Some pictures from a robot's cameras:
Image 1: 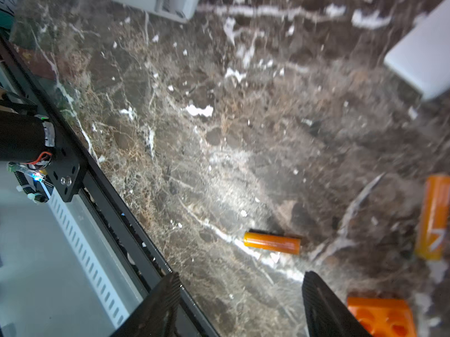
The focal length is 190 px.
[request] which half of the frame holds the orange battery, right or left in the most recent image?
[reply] Right
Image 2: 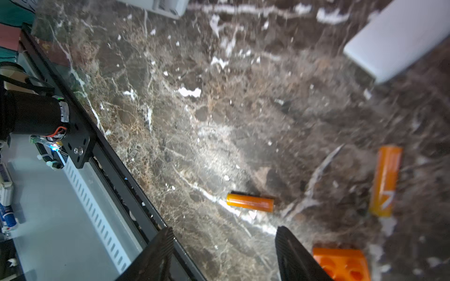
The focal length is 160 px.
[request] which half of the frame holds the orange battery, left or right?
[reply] Right
